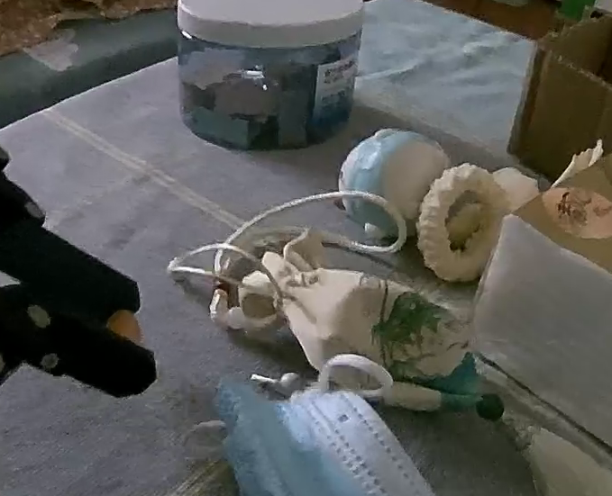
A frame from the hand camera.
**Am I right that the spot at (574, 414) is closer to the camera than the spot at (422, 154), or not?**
yes

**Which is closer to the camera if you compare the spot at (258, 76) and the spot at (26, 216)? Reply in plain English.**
The spot at (26, 216) sits closer.

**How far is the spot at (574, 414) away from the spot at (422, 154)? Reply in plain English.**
11.8cm

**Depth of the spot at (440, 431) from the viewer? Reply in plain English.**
The camera is 20.9cm from the spot at (440, 431).

